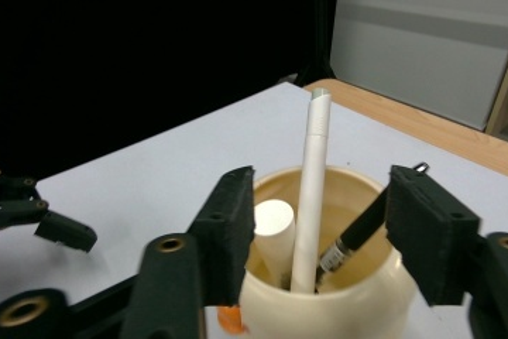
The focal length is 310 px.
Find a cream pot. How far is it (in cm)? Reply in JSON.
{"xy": [349, 302], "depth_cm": 11.5}
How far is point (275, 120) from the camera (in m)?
0.419
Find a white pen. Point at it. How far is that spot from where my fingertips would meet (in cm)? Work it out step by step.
Where the fingertips would meet: pixel (318, 187), depth ≈ 11.2 cm
White pen: pixel (311, 191), depth ≈ 15.2 cm
Ahead = object depth - fingertip depth = 15.2 - 11.2 = 4.0 cm
Right of the fingertips ≈ -0.1 cm
Down from the fingertips ≈ 0.4 cm
Straight-line distance = √(ahead² + right² + down²) = √(4.0² + (-0.1)² + 0.4²) = 4.0 cm
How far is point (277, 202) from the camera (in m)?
0.167
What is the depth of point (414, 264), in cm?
8.4
